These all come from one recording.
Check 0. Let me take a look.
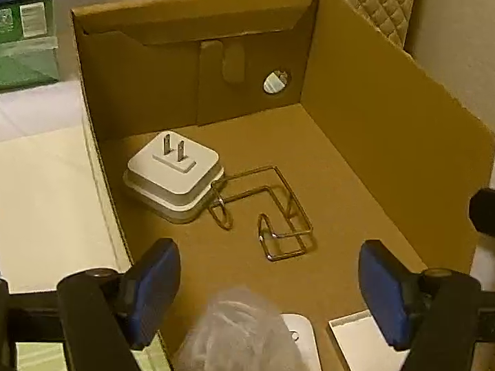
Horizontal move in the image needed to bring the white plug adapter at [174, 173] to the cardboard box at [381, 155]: right.
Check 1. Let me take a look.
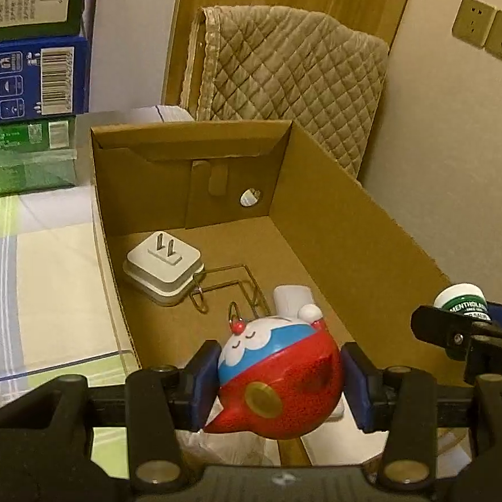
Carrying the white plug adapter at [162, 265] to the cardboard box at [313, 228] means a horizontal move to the right in the frame.
